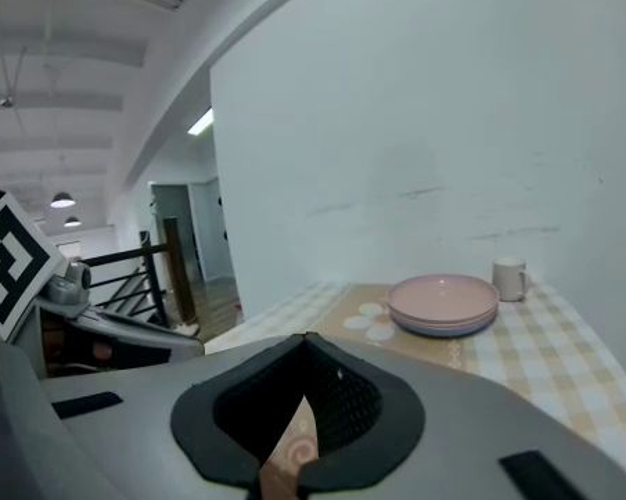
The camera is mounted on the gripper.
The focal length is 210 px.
[request] Is pixel <173, 309> further away from the camera than pixel <191, 83>? True or false?
[reply] True.
[request] dist pixel <475, 223> to pixel <194, 197>? I need it in meters. Round it.
[reply] 4.9 m.
[request] Do you think pixel <363, 227> or pixel <130, 193> is closer to the camera?
[reply] Pixel <363, 227>.
[request] Which of pixel <475, 223> or pixel <204, 141> is the shorter distance from the camera?
[reply] Pixel <475, 223>.
